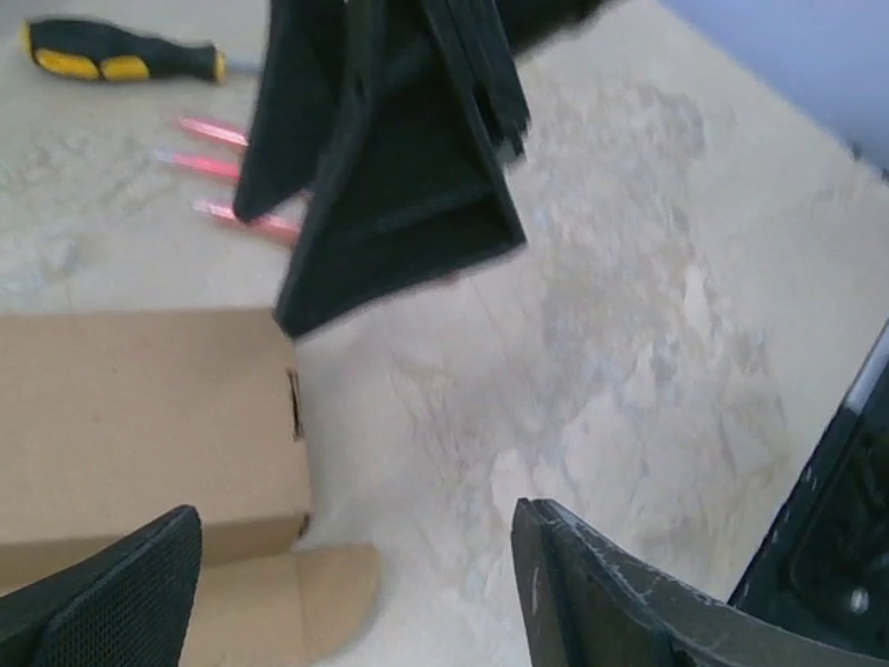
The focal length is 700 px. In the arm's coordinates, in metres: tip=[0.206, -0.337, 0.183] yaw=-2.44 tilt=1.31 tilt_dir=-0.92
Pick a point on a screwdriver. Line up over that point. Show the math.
Screwdriver: at (85, 49)
Where the gripper would land: (307, 626)
Error right in the image: about -0.139 m
Error up in the image: about 0.281 m
Image right, in the arm's axes = (cos(yaw), sin(yaw)) = (cos(-2.44), sin(-2.44)) = (-0.764, -0.645)
Image up, in the arm's axes = (-sin(yaw), cos(yaw)) = (0.645, -0.764)
Move = error right * image right + error up * image up = -0.139 * (-0.764, -0.645) + 0.281 * (0.645, -0.764) = (0.287, -0.125) m
New position = tip + move = (0.206, -0.337) + (0.287, -0.125) = (0.493, -0.462) m
Distance to move = sqrt(0.287^2 + (-0.125)^2) = 0.313 m
Lined up before the move (within 0.02 m)? 0.313 >= 0.02, so no
